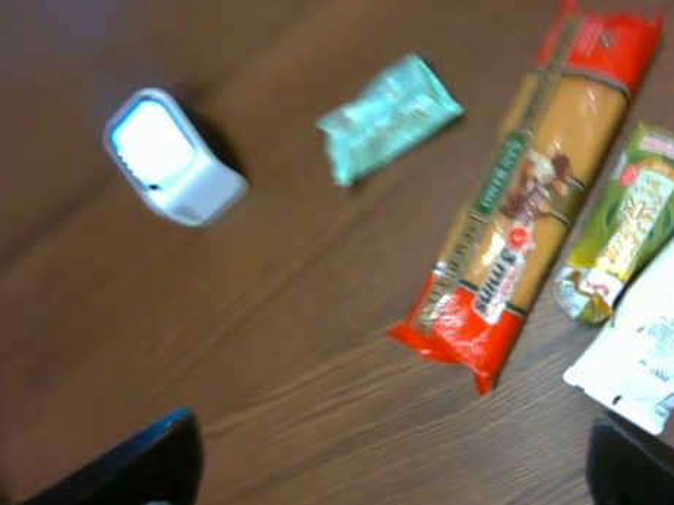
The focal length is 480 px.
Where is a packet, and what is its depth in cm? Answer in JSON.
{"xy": [405, 107], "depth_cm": 43.5}
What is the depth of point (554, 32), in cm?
38.1
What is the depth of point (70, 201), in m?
0.68
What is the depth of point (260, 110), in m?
0.55
